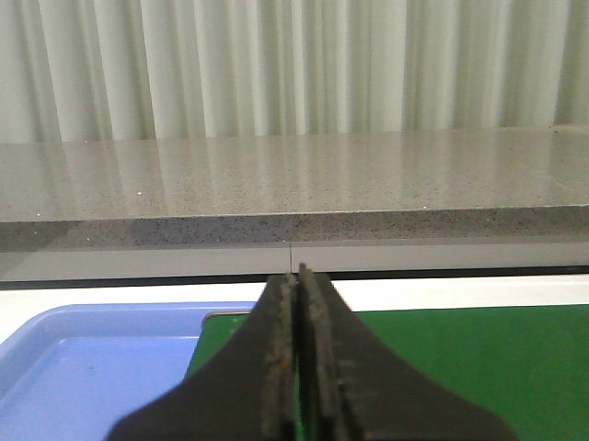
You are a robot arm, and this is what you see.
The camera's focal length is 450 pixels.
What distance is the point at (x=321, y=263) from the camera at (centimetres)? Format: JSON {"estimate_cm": 58.9}
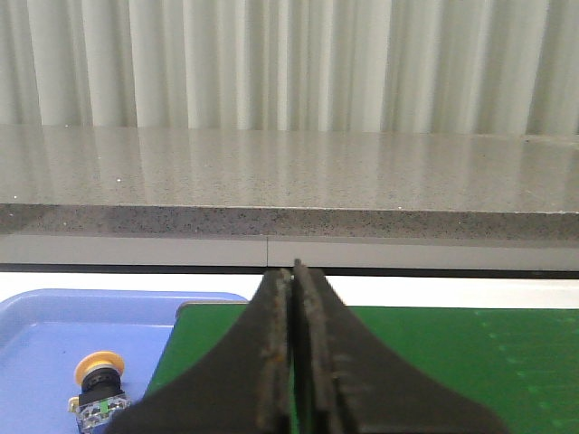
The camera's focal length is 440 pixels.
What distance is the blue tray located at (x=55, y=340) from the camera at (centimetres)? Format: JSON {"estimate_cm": 44.6}
